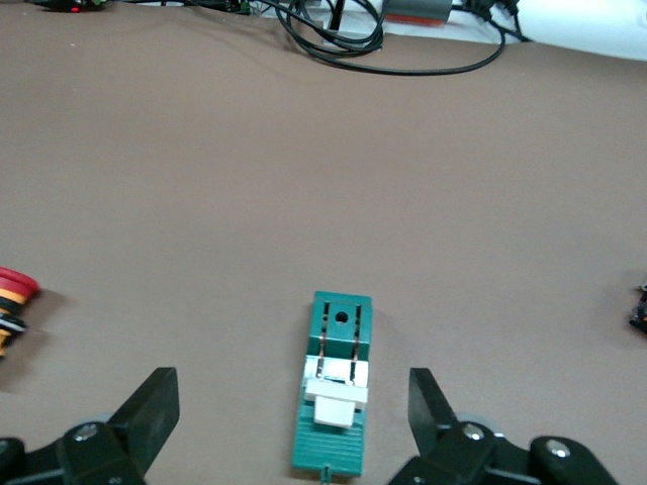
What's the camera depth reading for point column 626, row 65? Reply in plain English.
499 mm, roughly.
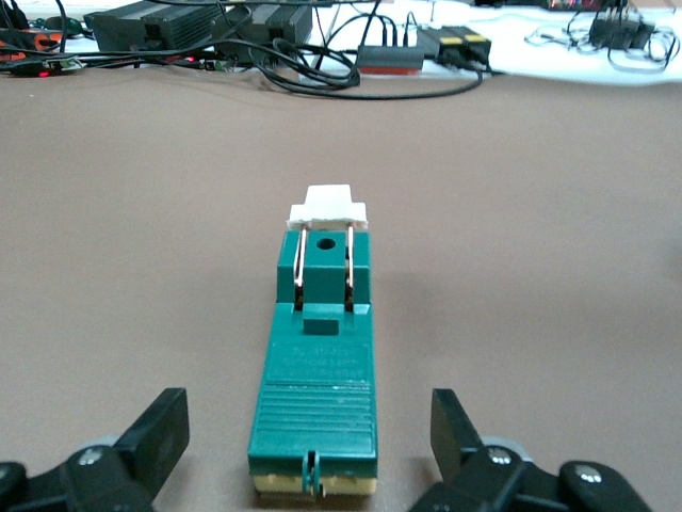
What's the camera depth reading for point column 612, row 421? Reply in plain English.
174 mm, roughly.
